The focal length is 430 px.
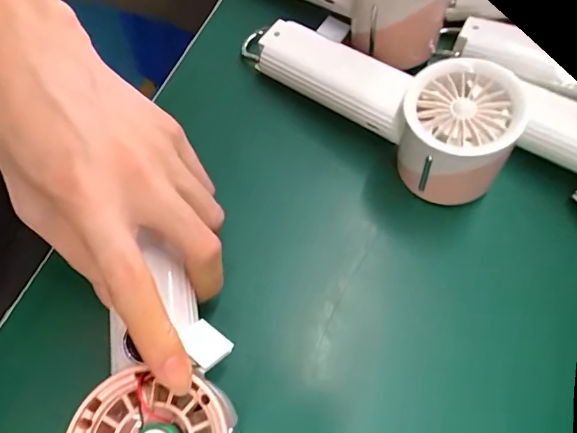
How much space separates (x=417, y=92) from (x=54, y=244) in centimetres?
20.7

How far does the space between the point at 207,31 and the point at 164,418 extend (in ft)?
1.312

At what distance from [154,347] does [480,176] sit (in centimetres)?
18.9

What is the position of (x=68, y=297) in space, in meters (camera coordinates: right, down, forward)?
(-0.126, 0.047, 0.249)

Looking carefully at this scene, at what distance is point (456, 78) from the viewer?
9.83 inches

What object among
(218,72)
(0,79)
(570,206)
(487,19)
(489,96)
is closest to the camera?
(0,79)

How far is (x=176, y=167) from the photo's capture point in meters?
0.209

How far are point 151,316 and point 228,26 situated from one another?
337mm

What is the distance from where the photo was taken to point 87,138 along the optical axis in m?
0.182

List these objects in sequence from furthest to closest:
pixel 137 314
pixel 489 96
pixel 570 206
pixel 570 206, pixel 489 96, pixel 137 314

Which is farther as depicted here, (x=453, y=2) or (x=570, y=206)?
(x=453, y=2)

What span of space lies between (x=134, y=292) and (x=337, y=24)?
0.844 feet

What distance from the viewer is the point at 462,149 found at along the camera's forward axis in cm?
22.4

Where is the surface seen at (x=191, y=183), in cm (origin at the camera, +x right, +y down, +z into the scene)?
(-4.8, -1.6, 21.4)

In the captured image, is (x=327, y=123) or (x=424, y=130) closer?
(x=424, y=130)

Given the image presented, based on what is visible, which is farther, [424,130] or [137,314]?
[424,130]

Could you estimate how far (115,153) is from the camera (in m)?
0.185

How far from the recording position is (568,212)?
279 millimetres

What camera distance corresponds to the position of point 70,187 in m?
0.177

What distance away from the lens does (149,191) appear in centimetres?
19.0

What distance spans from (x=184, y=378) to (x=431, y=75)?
0.204 metres

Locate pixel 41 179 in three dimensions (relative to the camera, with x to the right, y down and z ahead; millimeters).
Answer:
(-102, -15, 179)

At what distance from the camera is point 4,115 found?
189mm
